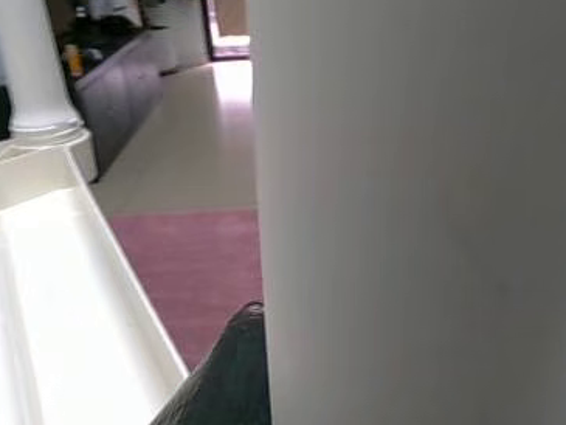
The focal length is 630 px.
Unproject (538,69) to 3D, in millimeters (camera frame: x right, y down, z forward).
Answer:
(21, -12, 49)

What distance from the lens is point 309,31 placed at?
0.056 metres

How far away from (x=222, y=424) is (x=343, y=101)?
32 millimetres

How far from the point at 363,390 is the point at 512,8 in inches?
1.31

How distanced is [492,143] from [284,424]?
31mm

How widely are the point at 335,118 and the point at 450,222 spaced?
1.4cm

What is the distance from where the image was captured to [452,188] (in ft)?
0.173

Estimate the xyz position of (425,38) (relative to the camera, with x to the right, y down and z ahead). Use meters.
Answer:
(0.012, -0.014, 0.051)

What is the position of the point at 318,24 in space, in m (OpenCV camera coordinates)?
(0.003, -0.016, 0.056)

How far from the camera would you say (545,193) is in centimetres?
5.1

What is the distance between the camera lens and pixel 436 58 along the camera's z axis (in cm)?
5.1

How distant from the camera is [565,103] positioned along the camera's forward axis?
1.94 inches

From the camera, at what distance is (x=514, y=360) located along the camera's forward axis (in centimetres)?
5.1

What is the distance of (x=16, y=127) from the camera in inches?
16.54

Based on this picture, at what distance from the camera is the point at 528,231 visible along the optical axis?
52 mm

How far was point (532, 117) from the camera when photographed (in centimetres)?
5.0
